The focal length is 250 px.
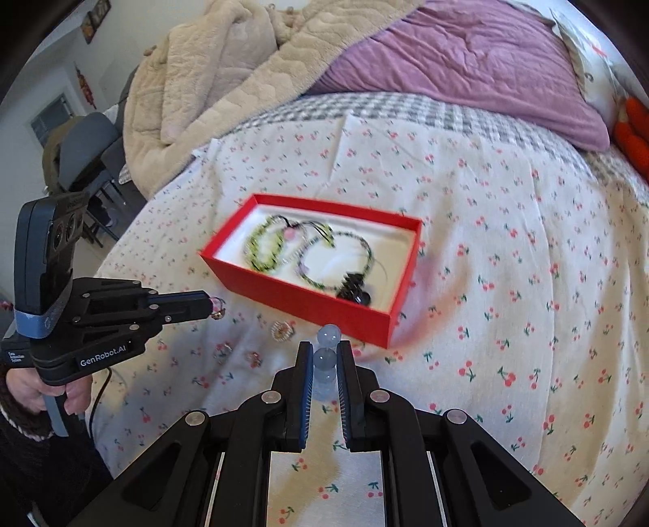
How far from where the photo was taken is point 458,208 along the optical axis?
234 millimetres

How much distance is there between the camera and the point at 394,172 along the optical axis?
29.4 centimetres

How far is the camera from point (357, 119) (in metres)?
0.33

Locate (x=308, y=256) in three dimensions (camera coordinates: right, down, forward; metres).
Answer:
(-0.014, -0.025, 0.212)

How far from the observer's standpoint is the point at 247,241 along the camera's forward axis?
0.24 metres

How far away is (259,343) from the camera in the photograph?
215 millimetres

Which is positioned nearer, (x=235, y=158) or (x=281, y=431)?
(x=281, y=431)

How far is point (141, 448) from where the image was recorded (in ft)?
0.55

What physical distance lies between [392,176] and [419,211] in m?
0.07

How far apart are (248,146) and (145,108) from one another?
1.908 ft

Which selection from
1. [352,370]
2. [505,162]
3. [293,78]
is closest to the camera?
[352,370]

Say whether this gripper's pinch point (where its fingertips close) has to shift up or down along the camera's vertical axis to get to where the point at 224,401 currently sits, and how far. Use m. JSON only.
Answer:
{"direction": "down", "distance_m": 0.066}

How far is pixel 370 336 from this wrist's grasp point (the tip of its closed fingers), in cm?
6.0

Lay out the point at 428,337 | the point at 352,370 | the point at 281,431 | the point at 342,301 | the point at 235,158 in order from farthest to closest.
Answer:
the point at 235,158 → the point at 428,337 → the point at 342,301 → the point at 352,370 → the point at 281,431

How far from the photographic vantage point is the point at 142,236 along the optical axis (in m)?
0.40

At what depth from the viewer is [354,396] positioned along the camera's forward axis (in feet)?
0.25

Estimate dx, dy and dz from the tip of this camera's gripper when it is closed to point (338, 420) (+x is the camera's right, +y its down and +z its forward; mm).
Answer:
(9, 62, 35)

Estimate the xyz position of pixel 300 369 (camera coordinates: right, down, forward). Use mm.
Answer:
(-10, 32, 92)

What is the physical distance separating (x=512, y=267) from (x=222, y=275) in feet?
0.93

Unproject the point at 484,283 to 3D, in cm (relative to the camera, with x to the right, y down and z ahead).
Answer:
(14.4, -0.1, 19.5)

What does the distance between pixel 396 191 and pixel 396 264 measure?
0.13m

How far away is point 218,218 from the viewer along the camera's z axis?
0.991 feet

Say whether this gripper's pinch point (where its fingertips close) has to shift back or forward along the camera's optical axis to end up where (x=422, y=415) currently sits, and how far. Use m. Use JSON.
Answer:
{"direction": "back", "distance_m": 0.061}

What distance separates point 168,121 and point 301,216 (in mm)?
677

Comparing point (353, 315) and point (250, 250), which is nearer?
point (353, 315)

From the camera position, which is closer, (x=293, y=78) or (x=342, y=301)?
(x=342, y=301)

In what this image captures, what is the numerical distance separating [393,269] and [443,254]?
70 mm
